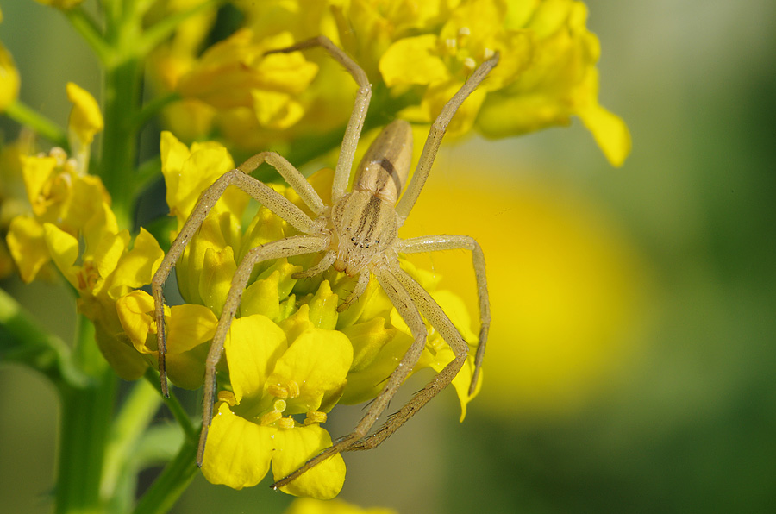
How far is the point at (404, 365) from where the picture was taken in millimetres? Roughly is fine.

60

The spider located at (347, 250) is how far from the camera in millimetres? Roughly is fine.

63

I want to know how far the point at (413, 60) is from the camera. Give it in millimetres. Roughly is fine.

64

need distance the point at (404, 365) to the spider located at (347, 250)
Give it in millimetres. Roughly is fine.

7

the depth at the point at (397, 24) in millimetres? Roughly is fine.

66

